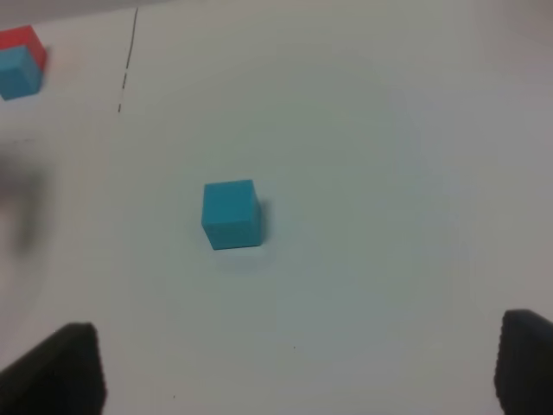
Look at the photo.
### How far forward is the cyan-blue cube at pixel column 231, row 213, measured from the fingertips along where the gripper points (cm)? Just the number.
27.4

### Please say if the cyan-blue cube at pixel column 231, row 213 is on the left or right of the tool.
left

